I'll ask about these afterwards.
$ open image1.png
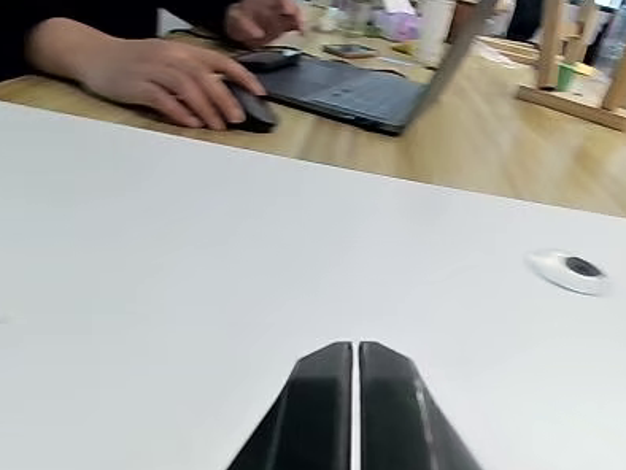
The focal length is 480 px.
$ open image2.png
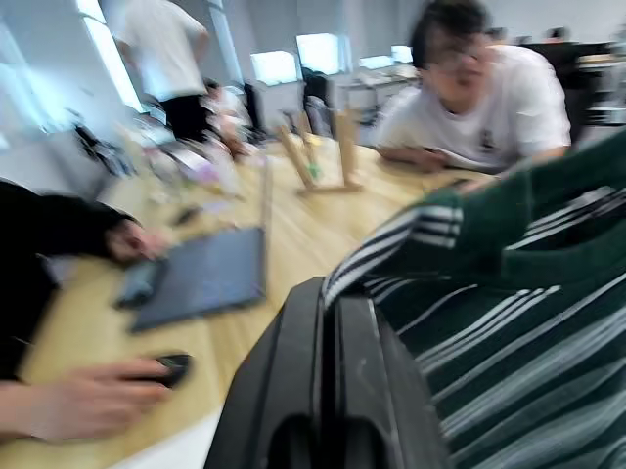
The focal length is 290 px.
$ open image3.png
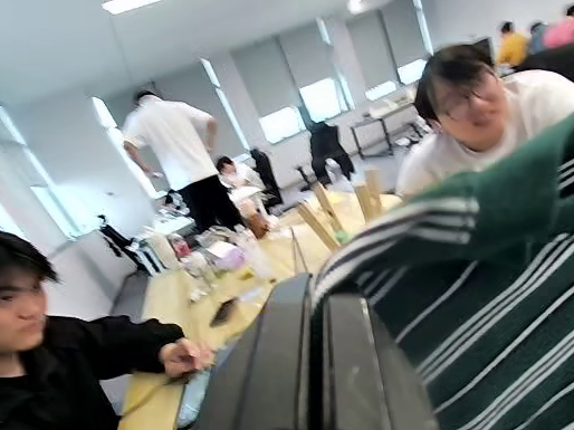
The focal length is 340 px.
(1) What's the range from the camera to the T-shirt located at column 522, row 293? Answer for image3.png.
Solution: Approx. 9.0 cm
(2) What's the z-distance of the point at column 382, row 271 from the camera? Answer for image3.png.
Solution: Approx. 8.2 cm
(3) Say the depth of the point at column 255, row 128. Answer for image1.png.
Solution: Approx. 49.5 cm
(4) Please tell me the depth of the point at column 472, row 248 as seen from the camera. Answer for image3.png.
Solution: Approx. 8.2 cm
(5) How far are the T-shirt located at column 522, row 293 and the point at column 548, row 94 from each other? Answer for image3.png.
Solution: Approx. 95.8 cm
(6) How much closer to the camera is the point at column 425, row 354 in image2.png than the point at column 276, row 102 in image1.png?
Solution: 46.5 cm
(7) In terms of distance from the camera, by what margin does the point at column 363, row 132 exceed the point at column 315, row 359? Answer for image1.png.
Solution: Approx. 46.5 cm
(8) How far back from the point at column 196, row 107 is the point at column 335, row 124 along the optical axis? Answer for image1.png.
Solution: Approx. 7.8 cm
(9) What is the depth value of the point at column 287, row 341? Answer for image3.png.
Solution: Approx. 6.1 cm
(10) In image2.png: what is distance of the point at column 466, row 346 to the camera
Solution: Approx. 11.9 cm
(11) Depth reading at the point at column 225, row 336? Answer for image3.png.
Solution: Approx. 85.1 cm
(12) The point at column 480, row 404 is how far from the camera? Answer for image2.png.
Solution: Approx. 12.5 cm
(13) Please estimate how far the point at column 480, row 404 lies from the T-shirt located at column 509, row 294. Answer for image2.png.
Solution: Approx. 5.0 cm
